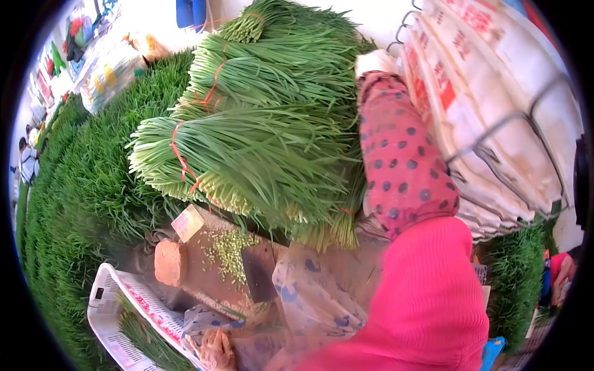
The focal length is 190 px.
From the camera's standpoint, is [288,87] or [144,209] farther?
[144,209]

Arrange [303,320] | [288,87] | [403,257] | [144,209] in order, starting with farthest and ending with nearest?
1. [144,209]
2. [288,87]
3. [303,320]
4. [403,257]

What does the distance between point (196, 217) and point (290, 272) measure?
0.41 m

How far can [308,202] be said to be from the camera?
1.192ft

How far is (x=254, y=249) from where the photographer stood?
0.58m

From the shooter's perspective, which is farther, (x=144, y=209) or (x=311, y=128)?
(x=144, y=209)

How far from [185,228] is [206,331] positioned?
1.244 feet

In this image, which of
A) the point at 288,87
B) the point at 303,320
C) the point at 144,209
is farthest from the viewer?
the point at 144,209

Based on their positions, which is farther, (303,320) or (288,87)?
(288,87)

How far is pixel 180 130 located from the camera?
31.9 cm

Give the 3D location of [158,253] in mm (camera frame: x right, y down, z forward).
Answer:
(-489, 250, 489)

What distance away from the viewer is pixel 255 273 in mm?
543

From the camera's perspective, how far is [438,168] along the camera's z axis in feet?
0.52

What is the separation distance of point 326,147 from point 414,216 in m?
0.27

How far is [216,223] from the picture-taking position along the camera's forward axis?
2.023 feet

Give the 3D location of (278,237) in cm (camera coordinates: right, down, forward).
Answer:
(-6.8, 18.6, 60.9)

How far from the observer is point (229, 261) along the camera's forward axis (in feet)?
1.84

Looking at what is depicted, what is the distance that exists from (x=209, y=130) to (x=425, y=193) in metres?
0.35

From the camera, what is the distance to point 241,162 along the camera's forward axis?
32.1cm

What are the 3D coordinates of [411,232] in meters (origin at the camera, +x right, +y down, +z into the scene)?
(0.108, 0.049, 0.155)

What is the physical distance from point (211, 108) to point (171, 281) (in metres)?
0.57

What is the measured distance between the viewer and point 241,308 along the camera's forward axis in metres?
0.50

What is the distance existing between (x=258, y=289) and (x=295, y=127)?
493mm
